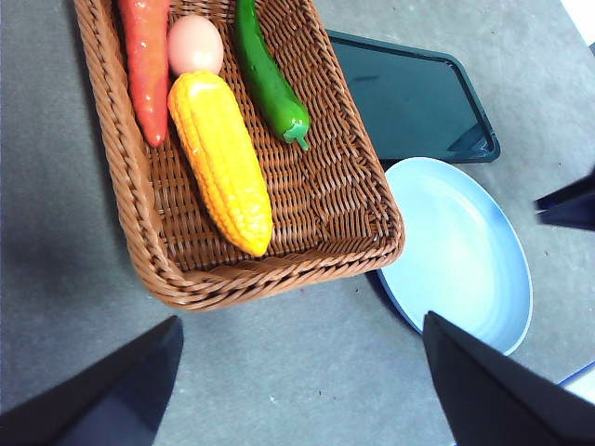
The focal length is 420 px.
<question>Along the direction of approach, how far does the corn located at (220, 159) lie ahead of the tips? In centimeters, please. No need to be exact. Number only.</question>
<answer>17</answer>
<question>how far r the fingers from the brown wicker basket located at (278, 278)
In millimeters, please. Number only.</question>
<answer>126</answer>
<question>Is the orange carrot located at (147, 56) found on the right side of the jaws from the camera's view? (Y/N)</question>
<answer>N</answer>
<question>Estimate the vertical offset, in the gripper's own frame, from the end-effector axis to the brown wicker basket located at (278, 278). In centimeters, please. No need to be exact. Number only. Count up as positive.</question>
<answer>-5</answer>
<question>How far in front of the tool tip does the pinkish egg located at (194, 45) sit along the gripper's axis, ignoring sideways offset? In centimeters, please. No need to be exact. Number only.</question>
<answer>24</answer>
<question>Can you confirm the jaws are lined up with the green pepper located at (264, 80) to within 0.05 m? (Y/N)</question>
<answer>N</answer>
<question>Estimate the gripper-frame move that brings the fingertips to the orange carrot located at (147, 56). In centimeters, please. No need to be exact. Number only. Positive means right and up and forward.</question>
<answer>-11, 8, 21</answer>
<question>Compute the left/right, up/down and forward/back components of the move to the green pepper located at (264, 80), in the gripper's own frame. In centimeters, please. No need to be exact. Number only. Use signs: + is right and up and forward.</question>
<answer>-3, 6, 27</answer>
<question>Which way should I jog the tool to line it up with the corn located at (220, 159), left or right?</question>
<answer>left</answer>
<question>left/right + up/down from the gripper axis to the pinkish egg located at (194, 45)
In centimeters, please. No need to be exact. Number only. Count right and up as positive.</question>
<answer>-8, 9</answer>
